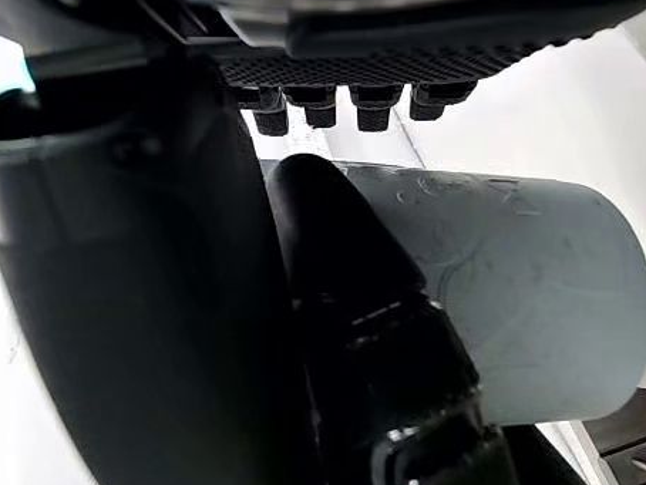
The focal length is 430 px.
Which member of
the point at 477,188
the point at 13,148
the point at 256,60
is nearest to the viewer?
the point at 13,148

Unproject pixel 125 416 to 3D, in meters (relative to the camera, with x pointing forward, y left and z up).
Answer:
(0.055, 0.024, -0.021)

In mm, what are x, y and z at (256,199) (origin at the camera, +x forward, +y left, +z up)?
(60, 9, 6)

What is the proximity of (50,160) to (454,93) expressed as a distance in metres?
0.087

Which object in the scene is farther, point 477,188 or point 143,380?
point 477,188

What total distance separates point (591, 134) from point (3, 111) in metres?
0.287

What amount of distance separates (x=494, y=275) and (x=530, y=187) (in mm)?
30

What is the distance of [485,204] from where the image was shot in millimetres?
95

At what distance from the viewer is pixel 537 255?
0.092 meters

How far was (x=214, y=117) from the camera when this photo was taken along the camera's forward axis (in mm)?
53

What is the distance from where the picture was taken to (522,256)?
91 millimetres

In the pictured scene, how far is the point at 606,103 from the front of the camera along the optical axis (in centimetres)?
22.3

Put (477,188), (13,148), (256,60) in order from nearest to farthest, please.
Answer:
1. (13,148)
2. (256,60)
3. (477,188)

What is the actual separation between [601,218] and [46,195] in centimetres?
11.0

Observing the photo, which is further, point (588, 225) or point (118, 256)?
point (588, 225)

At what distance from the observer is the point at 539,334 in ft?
0.301

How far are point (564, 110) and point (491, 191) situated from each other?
0.220 m

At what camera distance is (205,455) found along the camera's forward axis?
0.194ft

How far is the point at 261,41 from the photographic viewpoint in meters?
0.058

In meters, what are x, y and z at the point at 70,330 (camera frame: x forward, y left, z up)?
(0.050, 0.028, -0.010)

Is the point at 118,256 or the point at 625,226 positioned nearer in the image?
the point at 118,256

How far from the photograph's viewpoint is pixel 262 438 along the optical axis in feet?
0.205
